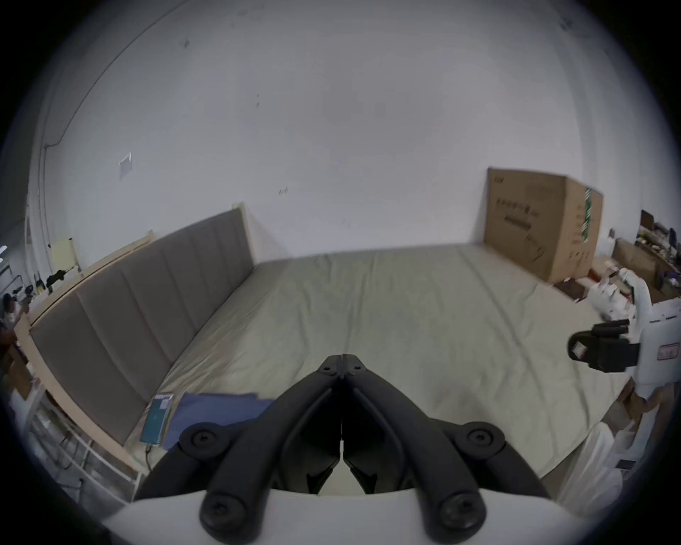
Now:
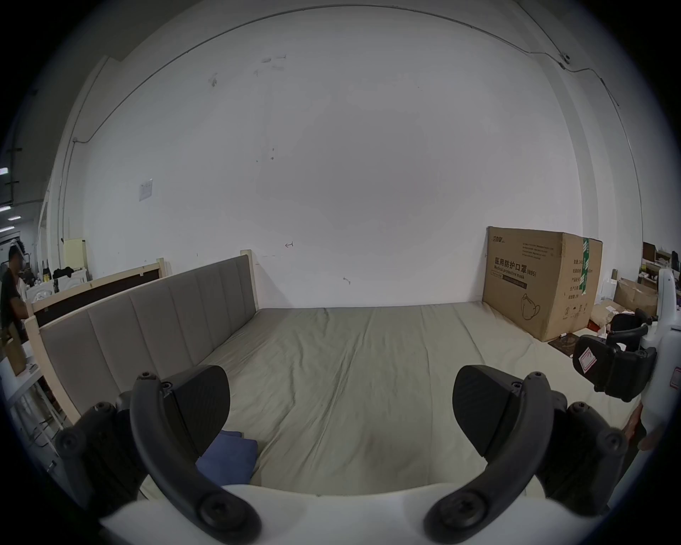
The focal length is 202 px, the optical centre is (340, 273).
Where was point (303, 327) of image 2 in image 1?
[306, 274]
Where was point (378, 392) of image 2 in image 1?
[395, 331]
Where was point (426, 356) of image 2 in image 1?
[438, 293]
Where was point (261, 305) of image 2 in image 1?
[259, 258]
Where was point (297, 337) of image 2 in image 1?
[302, 285]
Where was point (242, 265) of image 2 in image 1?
[236, 219]
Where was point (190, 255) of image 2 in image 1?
[180, 221]
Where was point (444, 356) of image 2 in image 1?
[455, 292]
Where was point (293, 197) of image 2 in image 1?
[282, 143]
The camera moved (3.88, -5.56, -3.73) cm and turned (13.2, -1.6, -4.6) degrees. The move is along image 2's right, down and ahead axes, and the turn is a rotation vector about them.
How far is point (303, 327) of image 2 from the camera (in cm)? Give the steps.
In image 1: (306, 274)
Lens distortion: small
Without the rotation = (306, 274) rotated by (-13.2, 1.6, 4.6) degrees = (309, 319)
Shift in y = 319 - 327 = -8 px, too small to triangulate
Estimated depth: about 95.3 cm
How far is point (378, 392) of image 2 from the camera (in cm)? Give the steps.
In image 1: (395, 331)
Lens distortion: too large to triangulate
Estimated depth: about 51.3 cm
